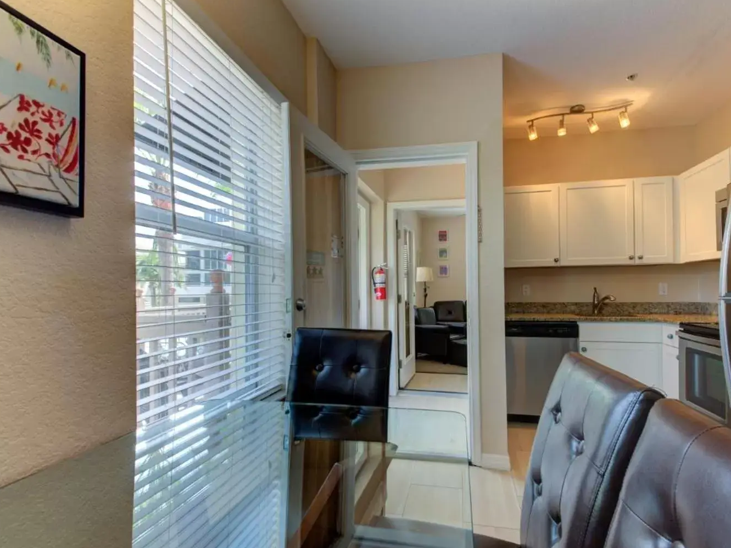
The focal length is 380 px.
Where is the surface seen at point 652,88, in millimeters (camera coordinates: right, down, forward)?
(2262, -1443, 2916)

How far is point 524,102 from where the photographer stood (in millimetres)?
3210

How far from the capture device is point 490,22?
2.29m

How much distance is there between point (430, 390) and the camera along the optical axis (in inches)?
165

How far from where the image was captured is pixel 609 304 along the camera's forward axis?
141 inches

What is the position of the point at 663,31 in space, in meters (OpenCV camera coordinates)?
(1.83, -1.47, 2.28)

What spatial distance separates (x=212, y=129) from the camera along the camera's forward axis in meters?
1.58

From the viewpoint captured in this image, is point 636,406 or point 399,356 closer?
point 636,406

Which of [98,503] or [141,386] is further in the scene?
[141,386]

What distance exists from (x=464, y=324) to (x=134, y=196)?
5532mm

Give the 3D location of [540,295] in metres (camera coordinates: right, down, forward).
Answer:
(1.80, 0.22, 3.78)

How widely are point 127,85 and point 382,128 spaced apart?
6.19ft

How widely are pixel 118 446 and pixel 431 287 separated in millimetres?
6607

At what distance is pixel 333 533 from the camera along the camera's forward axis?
123 centimetres

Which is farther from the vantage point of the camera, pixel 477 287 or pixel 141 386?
pixel 477 287

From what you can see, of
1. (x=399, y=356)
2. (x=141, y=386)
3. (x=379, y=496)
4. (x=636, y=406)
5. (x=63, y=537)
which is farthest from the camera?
(x=399, y=356)

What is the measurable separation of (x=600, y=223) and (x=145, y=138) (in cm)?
356

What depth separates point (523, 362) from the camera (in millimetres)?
3158

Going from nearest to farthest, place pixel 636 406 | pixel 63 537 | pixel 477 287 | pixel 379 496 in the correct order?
pixel 636 406
pixel 63 537
pixel 379 496
pixel 477 287

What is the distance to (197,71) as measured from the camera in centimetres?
150

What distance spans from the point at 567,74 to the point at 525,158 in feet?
3.75

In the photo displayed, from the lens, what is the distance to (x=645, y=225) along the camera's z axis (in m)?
3.29

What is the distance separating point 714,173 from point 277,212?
3233 mm
